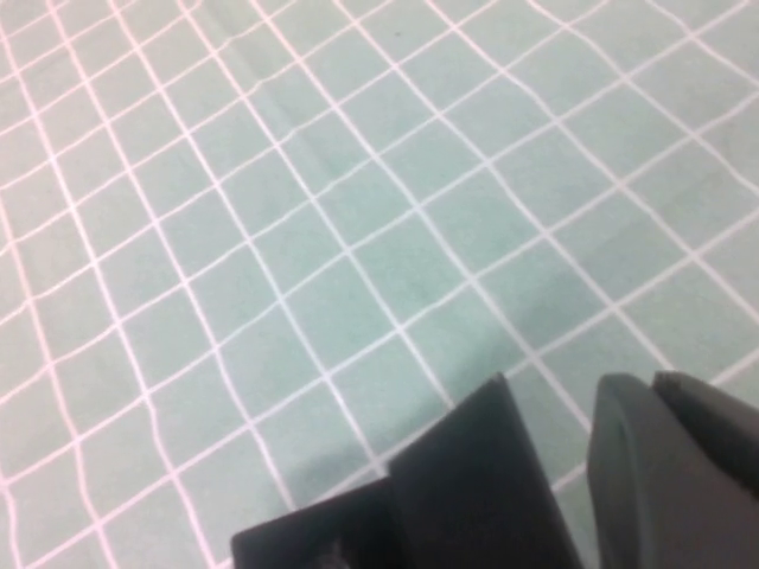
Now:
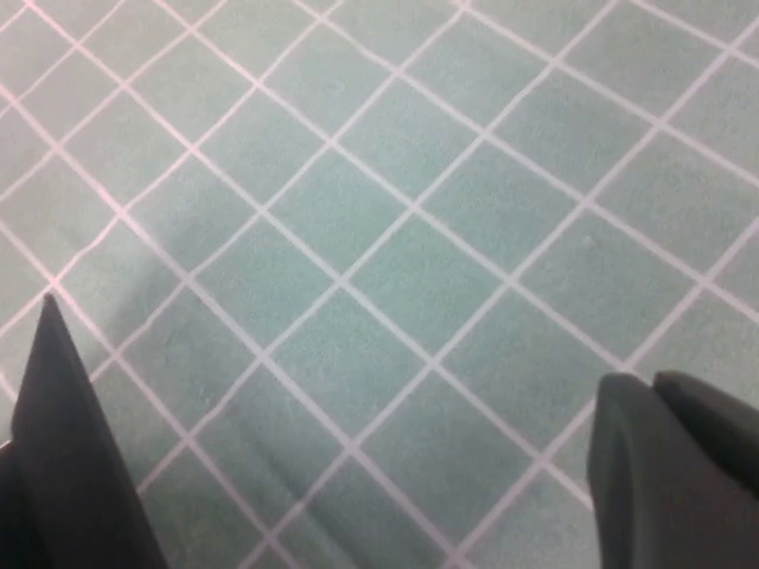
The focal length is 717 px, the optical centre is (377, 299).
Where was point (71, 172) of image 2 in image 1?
[423, 233]
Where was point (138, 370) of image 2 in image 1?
hidden
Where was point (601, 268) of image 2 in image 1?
out of view
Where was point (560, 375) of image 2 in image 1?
out of view
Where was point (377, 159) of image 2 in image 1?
[737, 281]
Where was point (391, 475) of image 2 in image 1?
out of view
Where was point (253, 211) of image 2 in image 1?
[599, 305]
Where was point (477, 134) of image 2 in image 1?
out of view
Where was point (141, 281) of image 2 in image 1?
[484, 349]
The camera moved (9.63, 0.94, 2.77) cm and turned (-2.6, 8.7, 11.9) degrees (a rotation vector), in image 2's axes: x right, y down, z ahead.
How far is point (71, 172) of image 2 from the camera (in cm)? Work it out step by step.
Match in image 1: (423, 233)
Lens distortion: small
Without the rotation = (423, 233) rotated by (2.6, -8.7, -11.9) degrees = (296, 203)
Shift in x = 296 − 71 = 225 px
Pixels from centre = 296 − 377 = -81 px
Depth = (focal length × move right − pixels from centre × move ahead) / shift = (717 × 9.63 − (-81) × 2.77) / 225 = (6904.71 − (-224.37)) / 225 = 7129.08 / 225 = 31.7 cm
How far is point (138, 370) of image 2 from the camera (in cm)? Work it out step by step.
Match in image 1: hidden, so can't triangulate
Depth by eye ≈ 27.8 cm
